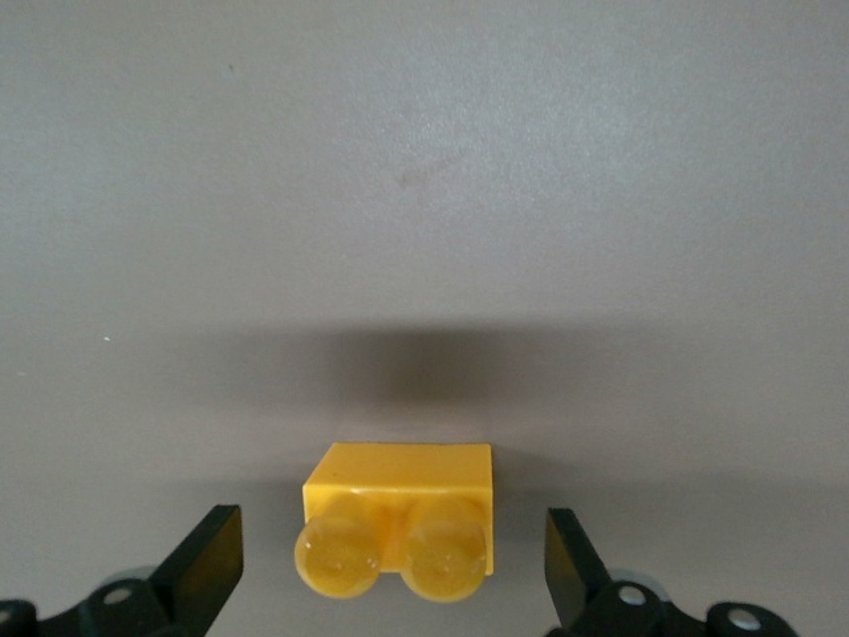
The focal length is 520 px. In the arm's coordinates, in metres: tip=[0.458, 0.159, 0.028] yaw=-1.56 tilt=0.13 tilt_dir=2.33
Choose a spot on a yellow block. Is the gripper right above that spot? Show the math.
Yellow block: pixel (405, 510)
Where the gripper would land: (396, 518)
Offset right in the picture ~ 0.003 m
Offset up in the picture ~ 0.003 m
Picture right, in the arm's axes = (cos(yaw), sin(yaw)) = (cos(-1.56), sin(-1.56)) = (0.011, -1.000)
Picture up, in the arm's axes = (-sin(yaw), cos(yaw)) = (1.000, 0.011)
Move = offset right * picture right + offset up * picture up = 0.003 * (0.011, -1.000) + 0.003 * (1.000, 0.011) = (0.003, -0.003) m
Target = tip + move = (0.458, 0.159) + (0.003, -0.003) = (0.461, 0.156) m
Distance to move = sqrt(0.003**2 + (-0.003)**2) = 0.004 m
Lined up (within 0.02 m)? 0.004 < 0.02, so yes
